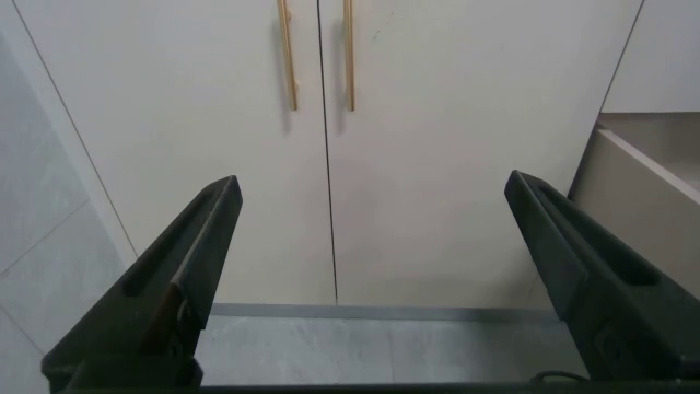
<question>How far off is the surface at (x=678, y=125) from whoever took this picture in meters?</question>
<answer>around 0.541m</answer>
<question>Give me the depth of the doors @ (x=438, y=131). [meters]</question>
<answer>around 0.547m</answer>
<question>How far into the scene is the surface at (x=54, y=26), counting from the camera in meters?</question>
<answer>around 0.482m</answer>
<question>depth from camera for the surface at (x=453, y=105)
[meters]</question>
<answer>around 0.522m</answer>
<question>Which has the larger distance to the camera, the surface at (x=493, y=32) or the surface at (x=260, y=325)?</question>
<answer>the surface at (x=260, y=325)</answer>
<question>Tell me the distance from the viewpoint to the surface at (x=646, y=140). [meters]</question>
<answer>around 0.561m</answer>
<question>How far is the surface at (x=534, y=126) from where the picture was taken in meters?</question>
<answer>around 0.534m</answer>
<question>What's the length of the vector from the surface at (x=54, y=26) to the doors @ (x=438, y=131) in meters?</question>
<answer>around 0.560m</answer>
